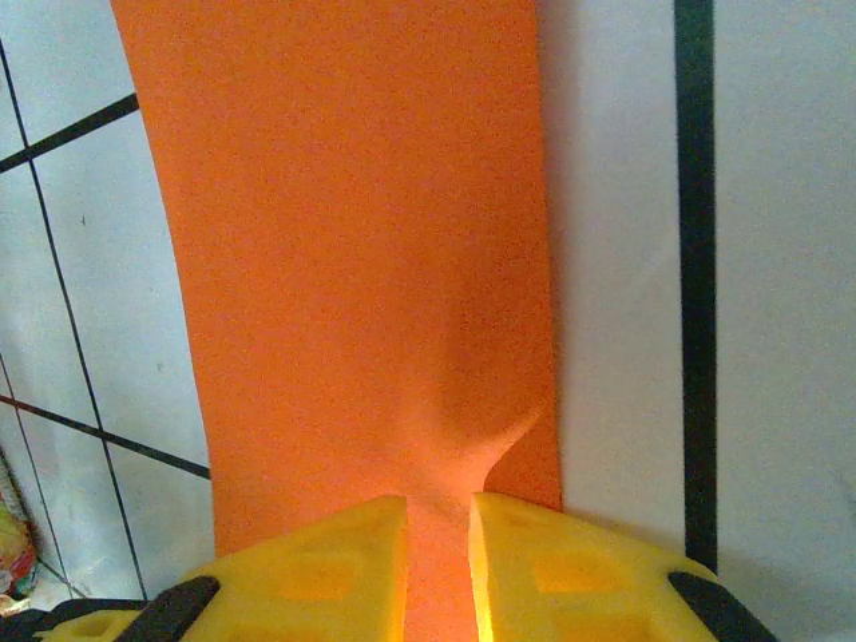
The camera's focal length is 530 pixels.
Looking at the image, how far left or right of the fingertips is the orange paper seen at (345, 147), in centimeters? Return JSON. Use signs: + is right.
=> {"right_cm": -1.6}
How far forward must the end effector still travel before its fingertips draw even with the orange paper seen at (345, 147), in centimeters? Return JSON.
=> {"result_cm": 2.7}
